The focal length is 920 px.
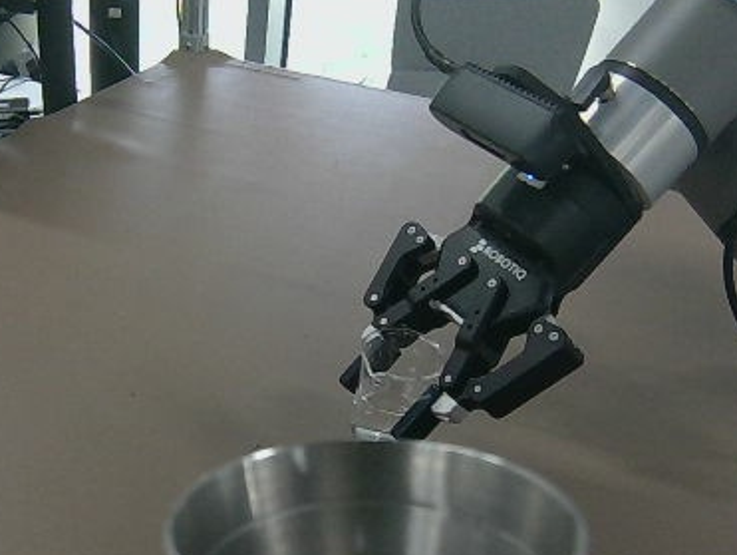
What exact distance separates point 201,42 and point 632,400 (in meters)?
0.88

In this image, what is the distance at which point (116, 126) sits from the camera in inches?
40.89

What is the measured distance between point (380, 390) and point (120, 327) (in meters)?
0.24

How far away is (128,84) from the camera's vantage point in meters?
1.18

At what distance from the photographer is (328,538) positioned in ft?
0.79

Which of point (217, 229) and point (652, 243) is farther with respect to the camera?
point (652, 243)

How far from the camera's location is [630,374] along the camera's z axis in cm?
71.2

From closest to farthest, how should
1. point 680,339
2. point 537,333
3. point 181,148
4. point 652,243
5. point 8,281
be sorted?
point 537,333 < point 8,281 < point 680,339 < point 652,243 < point 181,148

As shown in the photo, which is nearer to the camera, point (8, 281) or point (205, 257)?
point (8, 281)

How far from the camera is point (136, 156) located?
0.97m

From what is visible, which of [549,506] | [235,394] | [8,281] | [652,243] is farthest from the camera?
[652,243]

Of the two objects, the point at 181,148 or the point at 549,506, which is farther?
the point at 181,148

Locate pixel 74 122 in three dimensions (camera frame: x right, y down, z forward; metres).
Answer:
(-0.333, -0.176, 1.034)

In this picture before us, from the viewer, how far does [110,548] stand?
1.571 ft

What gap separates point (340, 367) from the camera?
66.8 centimetres

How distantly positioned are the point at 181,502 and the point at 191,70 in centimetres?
111.1

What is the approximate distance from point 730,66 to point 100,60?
37.17 inches

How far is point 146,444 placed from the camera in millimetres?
560

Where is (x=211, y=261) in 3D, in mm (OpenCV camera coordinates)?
(-134, -14, 784)

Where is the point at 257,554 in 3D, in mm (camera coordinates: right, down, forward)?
(-28, 71, 233)

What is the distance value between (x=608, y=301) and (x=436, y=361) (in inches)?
13.41

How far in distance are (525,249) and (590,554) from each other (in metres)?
0.18

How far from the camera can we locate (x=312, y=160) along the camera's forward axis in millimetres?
1021
